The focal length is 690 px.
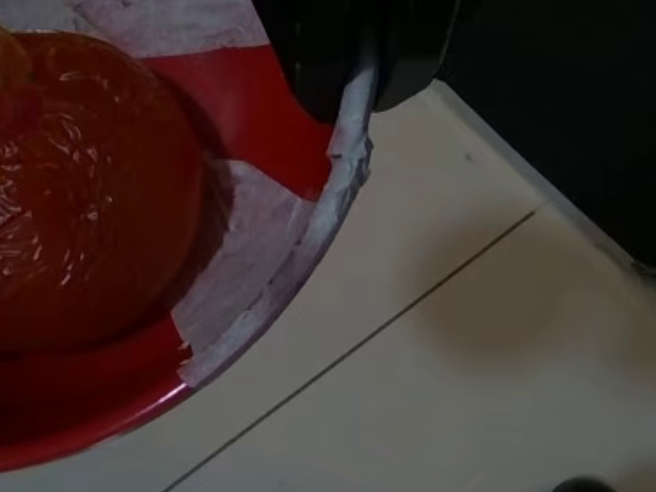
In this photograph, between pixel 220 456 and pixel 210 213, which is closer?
pixel 210 213

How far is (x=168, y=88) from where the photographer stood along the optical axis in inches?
5.78

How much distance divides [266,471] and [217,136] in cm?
51.9

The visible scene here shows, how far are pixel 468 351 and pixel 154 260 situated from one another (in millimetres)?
545

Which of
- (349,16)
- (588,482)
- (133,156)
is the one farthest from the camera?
(588,482)

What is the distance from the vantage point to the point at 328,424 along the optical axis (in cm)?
62.3

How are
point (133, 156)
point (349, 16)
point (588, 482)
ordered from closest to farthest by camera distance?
point (349, 16) → point (133, 156) → point (588, 482)

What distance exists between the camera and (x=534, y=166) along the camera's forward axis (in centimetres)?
67.9

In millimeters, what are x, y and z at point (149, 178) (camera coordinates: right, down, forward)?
(-31, -12, 118)

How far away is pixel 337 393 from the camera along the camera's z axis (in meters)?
0.630

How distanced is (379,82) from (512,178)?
619 millimetres

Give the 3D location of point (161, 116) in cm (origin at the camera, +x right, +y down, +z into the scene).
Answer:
(-3.0, -2.4, 12.3)

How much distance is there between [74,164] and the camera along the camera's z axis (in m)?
0.110

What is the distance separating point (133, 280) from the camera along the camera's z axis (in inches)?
4.71

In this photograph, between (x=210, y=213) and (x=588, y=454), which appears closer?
(x=210, y=213)

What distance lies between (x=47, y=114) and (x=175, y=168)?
0.024m

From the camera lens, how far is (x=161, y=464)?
2.020ft

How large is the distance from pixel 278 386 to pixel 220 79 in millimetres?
517

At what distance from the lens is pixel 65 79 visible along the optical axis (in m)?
0.116

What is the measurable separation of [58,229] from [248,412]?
0.542 m

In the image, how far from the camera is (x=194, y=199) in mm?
127

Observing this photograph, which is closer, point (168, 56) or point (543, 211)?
point (168, 56)

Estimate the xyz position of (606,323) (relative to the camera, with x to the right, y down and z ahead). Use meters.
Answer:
(0.247, 0.068, 0.635)
